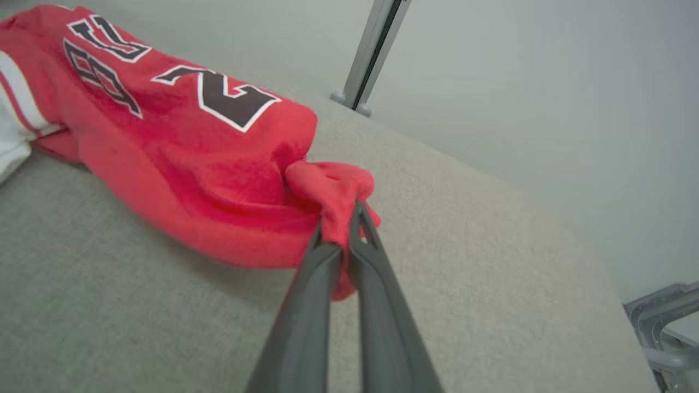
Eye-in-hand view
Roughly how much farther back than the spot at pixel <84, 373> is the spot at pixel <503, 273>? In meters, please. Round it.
0.13
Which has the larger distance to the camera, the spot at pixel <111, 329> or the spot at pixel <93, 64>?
spot at pixel <93, 64>
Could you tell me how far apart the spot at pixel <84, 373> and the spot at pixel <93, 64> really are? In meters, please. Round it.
0.18
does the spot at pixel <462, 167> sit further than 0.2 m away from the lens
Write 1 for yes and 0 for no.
1
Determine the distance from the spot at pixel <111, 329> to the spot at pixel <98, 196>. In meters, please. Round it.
0.09
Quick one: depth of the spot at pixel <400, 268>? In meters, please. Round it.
0.21
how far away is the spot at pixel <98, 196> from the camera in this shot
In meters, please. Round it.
0.17
